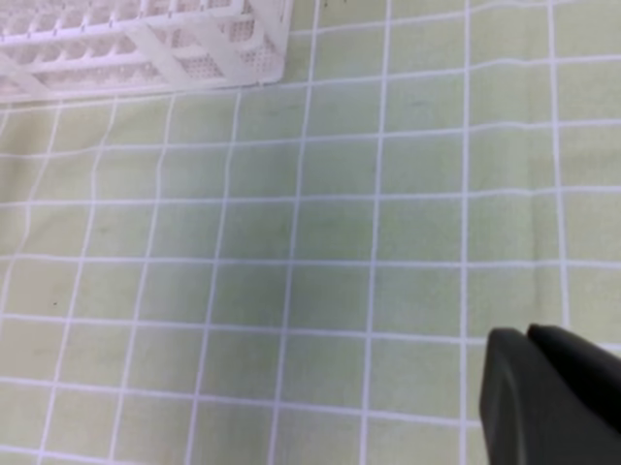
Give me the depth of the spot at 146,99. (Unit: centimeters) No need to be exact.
Roughly 41 centimeters.
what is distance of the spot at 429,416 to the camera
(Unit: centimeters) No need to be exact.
Roughly 29 centimeters.
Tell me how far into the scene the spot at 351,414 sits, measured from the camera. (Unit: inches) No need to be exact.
Roughly 12 inches.
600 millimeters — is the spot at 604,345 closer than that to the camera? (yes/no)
Yes.
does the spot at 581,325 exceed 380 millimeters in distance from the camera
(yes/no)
No.
